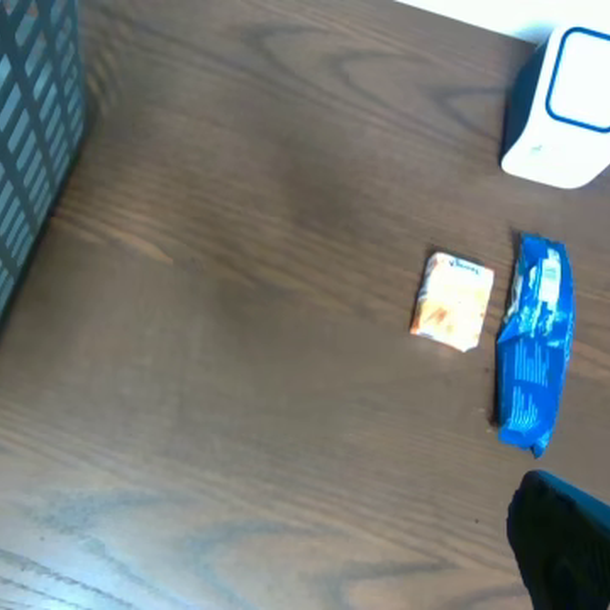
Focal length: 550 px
From the image, the width of the blue packet is estimated at 5.9 cm.
The real-world length of the blue packet comes to approximately 18.4 cm.
The vector from the blue packet @ column 539, row 319 to the white barcode scanner @ column 570, row 100 has a length of 19.6 cm.
